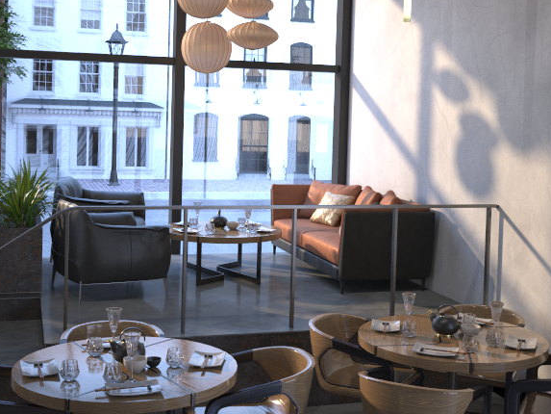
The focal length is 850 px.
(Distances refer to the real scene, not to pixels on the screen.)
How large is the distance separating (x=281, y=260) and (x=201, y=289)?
166cm

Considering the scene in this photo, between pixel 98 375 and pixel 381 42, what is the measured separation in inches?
207

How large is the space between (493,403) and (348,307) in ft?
4.18

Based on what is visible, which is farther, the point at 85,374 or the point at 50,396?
the point at 85,374

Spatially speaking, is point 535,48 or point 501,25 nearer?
point 535,48

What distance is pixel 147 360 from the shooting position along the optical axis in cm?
427

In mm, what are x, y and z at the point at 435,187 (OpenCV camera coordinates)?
(1379, -172, 7343)

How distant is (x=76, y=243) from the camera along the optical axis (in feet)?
21.5

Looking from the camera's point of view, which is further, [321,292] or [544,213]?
[321,292]

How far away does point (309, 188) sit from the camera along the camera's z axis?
912 cm

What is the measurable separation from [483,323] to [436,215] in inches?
84.2

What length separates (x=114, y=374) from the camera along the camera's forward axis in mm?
4003

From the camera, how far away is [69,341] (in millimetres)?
5004

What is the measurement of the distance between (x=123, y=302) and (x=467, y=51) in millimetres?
3360

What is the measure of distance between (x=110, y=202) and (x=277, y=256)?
80.7 inches

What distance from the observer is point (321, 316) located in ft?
17.9

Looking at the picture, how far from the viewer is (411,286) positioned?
298 inches

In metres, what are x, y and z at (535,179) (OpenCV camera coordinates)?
(1.81, -0.19, 5.90)

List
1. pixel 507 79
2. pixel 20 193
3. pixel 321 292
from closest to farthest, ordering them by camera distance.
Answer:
pixel 507 79 → pixel 20 193 → pixel 321 292

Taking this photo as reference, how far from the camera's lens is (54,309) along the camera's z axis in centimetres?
638

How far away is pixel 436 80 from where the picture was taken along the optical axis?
7293 millimetres

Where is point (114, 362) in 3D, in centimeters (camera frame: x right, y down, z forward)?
(-80, 78, 437)

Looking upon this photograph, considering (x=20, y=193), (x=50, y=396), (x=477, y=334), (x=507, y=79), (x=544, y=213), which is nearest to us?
(x=50, y=396)
